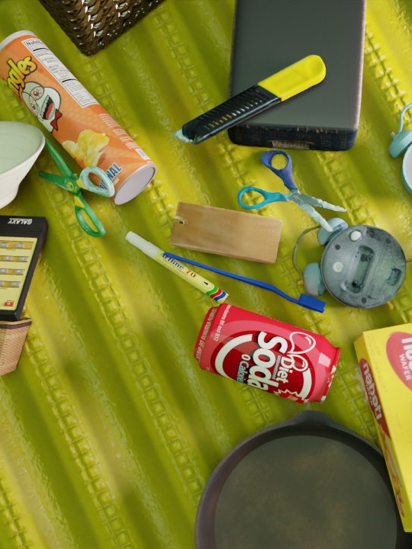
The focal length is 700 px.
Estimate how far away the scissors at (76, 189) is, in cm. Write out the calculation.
Opposite edges: (47, 139), (102, 236)
Real span parallel to the image plane ≈ 12.2 cm
Span in the image = √((102 - 47)² + (236 - 139)²) = 112 px
Depth = focal length · real span / span in the image = 700 · 12.2 / 112 = 76.2 cm
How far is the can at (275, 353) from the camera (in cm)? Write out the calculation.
Opposite edges: (199, 332), (333, 377)
Real span parallel to the image plane ≈ 14.9 cm
Span in the image = √((333 - 199)² + (377 - 332)²) = 141 px
Depth = focal length · real span / span in the image = 700 · 14.9 / 141 = 74.0 cm
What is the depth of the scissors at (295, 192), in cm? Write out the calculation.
Opposite edges: (250, 186), (343, 211)
Real span parallel to the image plane ≈ 10.6 cm
Span in the image = √((343 - 250)² + (211 - 186)²) = 96 px
Depth = focal length · real span / span in the image = 700 · 10.6 / 96 = 77.3 cm
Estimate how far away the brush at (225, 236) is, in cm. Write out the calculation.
Opposite edges: (173, 222), (280, 242)
Real span parallel to the image plane ≈ 11.9 cm
Span in the image = √((280 - 173)² + (242 - 222)²) = 109 px
Depth = focal length · real span / span in the image = 700 · 11.9 / 109 = 76.4 cm
